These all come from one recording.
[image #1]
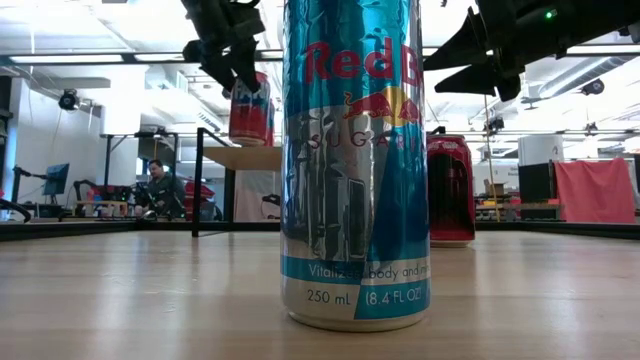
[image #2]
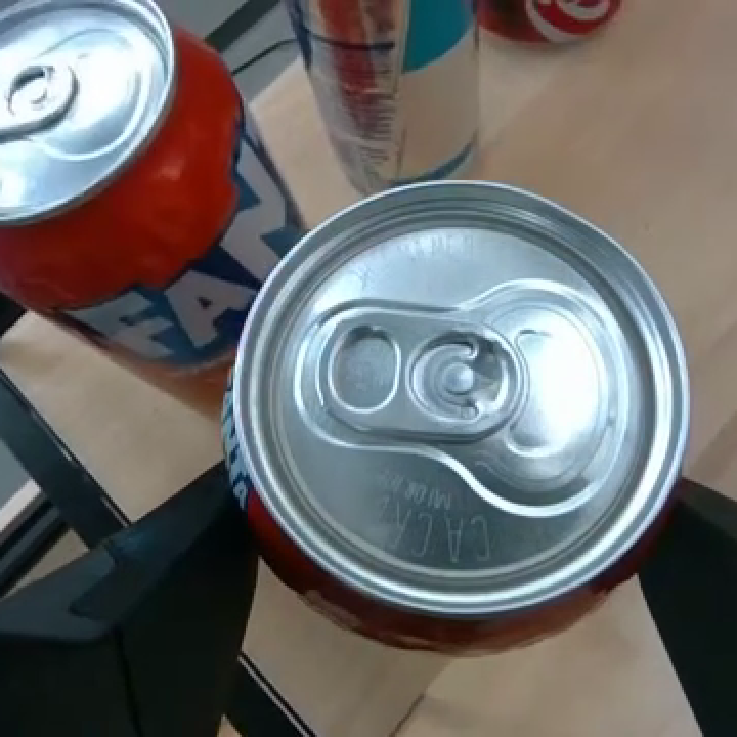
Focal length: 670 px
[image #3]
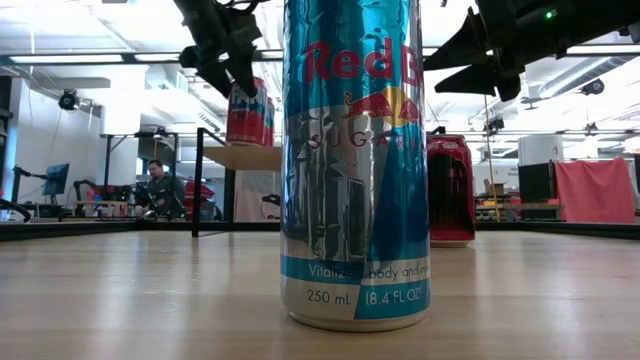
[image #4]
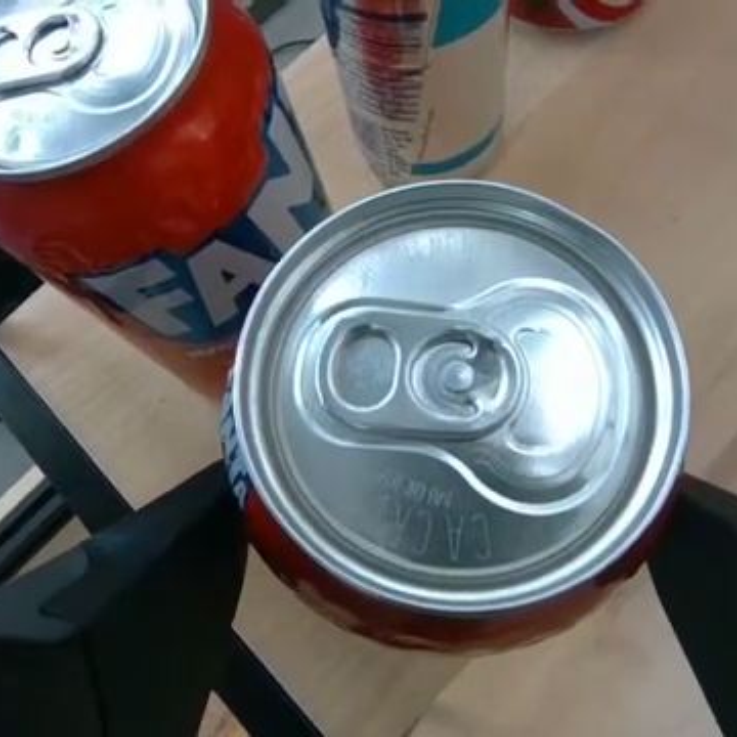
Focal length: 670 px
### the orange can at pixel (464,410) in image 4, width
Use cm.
5.9

